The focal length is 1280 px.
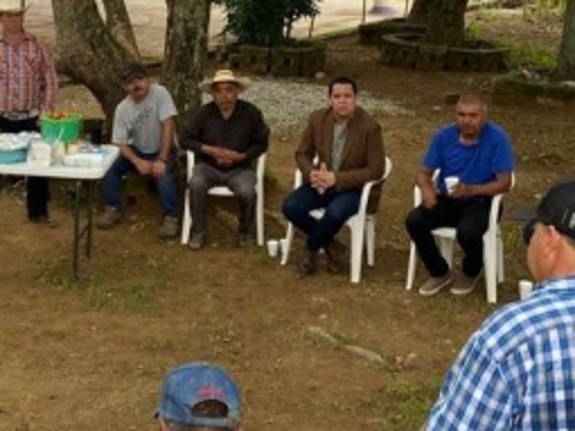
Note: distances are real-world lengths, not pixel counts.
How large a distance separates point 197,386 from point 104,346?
3180mm

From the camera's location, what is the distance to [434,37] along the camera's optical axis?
13.9m

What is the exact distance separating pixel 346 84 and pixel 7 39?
2.02 m

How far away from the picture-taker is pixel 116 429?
4.80 m

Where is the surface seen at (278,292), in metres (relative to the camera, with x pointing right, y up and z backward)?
(-0.05, -0.39, -6.48)

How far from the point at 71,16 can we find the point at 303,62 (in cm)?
545

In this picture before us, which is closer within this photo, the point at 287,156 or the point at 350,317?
the point at 350,317

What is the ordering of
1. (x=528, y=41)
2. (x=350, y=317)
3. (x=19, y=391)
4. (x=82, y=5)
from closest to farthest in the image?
(x=19, y=391) → (x=350, y=317) → (x=82, y=5) → (x=528, y=41)

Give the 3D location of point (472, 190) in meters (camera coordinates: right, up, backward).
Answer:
(0.90, 0.12, -6.40)

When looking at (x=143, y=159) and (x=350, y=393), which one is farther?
(x=143, y=159)

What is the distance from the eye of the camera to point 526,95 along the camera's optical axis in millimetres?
11499

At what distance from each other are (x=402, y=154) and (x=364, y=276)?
296 centimetres

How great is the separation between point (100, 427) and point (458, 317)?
7.05ft

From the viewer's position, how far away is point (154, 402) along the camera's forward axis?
5064 millimetres

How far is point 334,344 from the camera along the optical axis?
583cm

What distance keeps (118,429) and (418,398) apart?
1252 mm

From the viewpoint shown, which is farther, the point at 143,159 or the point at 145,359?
the point at 143,159

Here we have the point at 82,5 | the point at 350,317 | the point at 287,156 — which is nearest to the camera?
the point at 350,317

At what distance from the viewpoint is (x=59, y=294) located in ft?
20.5

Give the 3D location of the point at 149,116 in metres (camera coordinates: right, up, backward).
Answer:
(-0.77, 0.56, -7.19)

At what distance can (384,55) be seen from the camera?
14082mm

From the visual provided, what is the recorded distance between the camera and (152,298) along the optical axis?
625cm

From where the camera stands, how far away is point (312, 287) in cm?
658
